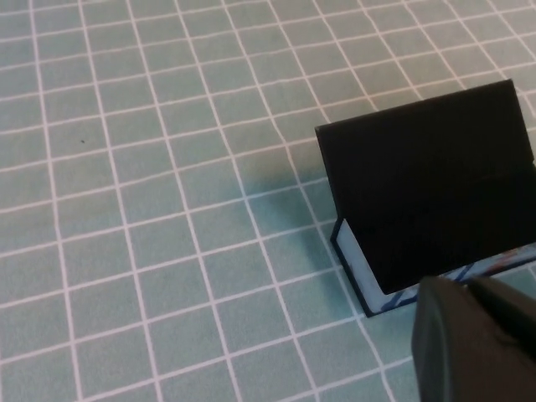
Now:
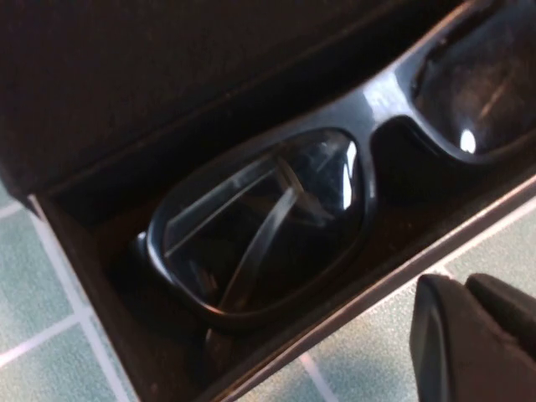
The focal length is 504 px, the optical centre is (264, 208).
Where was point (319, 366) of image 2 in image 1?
hidden
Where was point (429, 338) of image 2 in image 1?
on the gripper
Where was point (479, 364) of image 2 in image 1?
on the gripper
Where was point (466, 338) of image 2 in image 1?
on the gripper
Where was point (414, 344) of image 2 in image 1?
on the gripper
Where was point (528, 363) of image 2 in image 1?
on the gripper
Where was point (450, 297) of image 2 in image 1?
on the gripper
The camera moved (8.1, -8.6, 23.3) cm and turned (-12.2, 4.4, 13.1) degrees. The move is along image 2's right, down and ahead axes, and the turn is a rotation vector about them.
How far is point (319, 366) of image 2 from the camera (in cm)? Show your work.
In image 1: hidden, so can't triangulate
Depth ≈ 14.8 cm
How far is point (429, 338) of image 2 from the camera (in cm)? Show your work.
In image 1: it moves with the camera, so can't triangulate
Depth ≈ 10.0 cm
